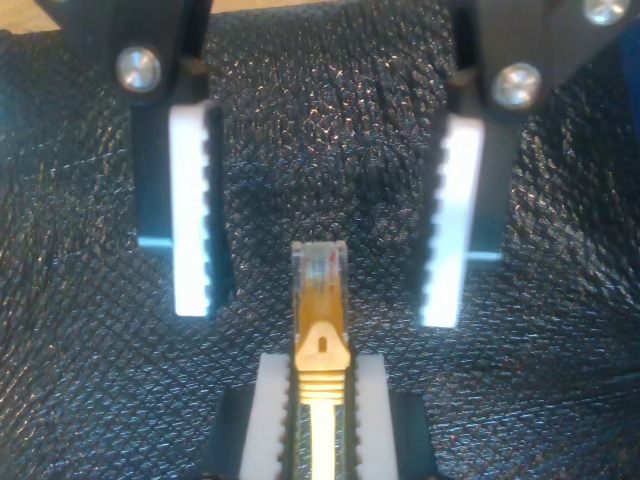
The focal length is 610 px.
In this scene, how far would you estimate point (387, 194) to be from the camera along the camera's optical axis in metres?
0.463

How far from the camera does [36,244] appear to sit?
46.5cm

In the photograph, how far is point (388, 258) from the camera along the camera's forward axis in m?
0.456

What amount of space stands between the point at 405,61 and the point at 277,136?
4.61 inches

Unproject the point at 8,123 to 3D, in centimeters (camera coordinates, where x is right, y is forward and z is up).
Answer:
(-24.8, 47.8, 8.9)

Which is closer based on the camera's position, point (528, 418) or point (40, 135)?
point (528, 418)

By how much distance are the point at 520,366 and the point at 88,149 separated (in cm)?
36.2

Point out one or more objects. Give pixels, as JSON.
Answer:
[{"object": "cable", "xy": [320, 331]}]

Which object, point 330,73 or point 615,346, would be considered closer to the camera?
point 615,346

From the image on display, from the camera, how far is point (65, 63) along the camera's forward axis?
48.6cm

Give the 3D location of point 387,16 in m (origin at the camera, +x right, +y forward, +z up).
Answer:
(0.048, 0.489, 0.177)

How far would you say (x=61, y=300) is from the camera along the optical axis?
18.05 inches

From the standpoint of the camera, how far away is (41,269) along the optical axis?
18.19 inches

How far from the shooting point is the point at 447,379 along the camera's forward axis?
17.21 inches

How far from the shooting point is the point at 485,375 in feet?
1.434

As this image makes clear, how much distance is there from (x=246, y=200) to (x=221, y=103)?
8.1cm

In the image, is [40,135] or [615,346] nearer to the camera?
[615,346]

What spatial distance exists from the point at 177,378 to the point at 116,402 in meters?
0.047
